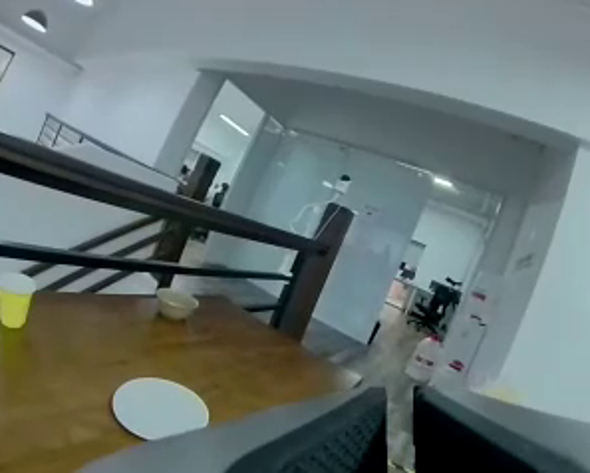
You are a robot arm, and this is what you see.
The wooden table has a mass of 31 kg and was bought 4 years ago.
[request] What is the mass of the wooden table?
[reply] The wooden table has a mass of 31 kg.
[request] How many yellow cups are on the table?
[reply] One yellow cup
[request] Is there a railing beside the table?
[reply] Yes, there is
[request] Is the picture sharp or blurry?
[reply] Blurry
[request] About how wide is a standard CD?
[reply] A standard CD is about 12 centimetres across.
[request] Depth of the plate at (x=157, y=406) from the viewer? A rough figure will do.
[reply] 0.5 m
